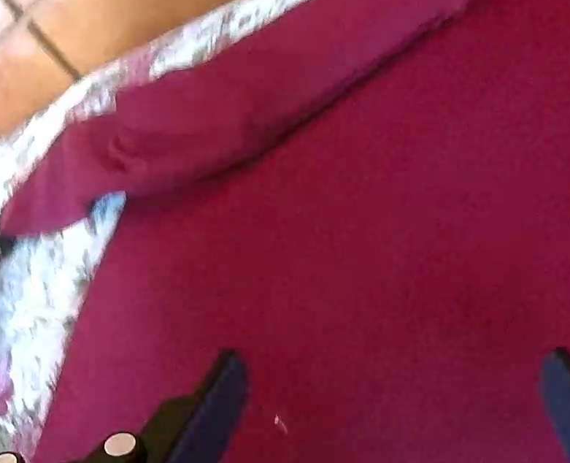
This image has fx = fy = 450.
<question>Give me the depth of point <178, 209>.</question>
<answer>0.273 metres</answer>
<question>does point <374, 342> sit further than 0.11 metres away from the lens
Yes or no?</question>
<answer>yes</answer>
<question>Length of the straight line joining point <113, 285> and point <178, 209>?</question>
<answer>0.064 metres</answer>
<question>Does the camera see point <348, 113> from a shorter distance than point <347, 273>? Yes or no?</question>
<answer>no</answer>
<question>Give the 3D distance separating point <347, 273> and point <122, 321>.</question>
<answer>0.141 metres</answer>
